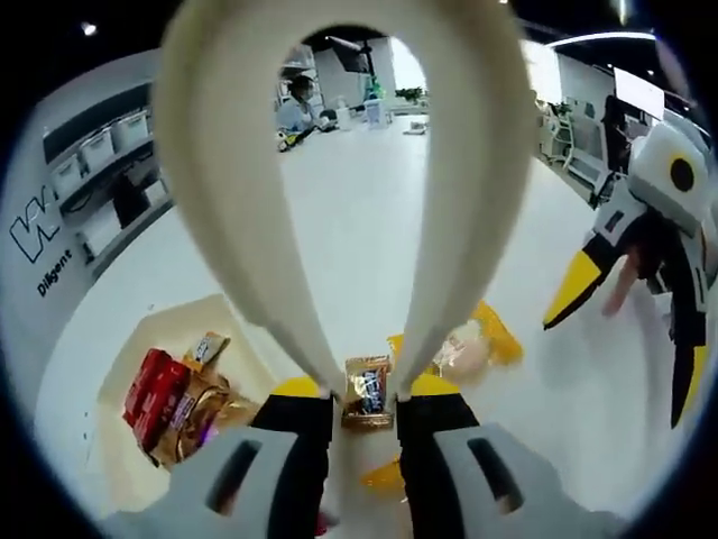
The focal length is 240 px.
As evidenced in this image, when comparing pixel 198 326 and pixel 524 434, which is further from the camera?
pixel 198 326

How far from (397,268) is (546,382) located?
0.147 m

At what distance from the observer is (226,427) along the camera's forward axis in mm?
90

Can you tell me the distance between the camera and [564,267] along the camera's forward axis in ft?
0.533

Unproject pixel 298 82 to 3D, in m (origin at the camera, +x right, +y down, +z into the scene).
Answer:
(-0.598, -1.716, 1.618)

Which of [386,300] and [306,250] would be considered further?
[306,250]

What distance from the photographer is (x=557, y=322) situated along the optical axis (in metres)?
0.091

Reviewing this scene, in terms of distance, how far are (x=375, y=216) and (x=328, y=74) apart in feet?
14.688

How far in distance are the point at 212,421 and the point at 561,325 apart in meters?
0.237

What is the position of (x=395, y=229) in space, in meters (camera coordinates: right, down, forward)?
(0.033, -0.042, 0.247)

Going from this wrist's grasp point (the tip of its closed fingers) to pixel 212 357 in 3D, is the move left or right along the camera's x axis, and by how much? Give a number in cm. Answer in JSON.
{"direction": "left", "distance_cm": 10.8}

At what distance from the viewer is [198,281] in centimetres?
23.9

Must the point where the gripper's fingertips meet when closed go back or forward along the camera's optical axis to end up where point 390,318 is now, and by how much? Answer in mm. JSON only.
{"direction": "forward", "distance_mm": 38}

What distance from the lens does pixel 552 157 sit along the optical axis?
93.90 inches

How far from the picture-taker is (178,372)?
0.405ft

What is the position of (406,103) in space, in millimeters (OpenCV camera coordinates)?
(557, -2161, 2516)

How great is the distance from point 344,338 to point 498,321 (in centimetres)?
10.1

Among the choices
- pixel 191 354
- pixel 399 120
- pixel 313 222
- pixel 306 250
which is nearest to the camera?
pixel 191 354

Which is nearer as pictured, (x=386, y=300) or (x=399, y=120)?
(x=386, y=300)

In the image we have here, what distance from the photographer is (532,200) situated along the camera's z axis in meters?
0.260

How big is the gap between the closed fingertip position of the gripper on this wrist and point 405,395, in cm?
5.0

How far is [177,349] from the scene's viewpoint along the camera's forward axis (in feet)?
0.493

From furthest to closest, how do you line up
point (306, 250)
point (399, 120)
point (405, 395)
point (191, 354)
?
point (399, 120), point (306, 250), point (191, 354), point (405, 395)

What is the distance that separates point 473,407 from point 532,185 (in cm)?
35.8

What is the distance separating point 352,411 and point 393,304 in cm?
8.5

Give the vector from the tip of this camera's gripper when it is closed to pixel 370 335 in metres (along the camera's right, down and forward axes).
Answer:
(0.007, -0.007, 0.030)

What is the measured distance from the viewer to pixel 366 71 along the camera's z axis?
1.351 m
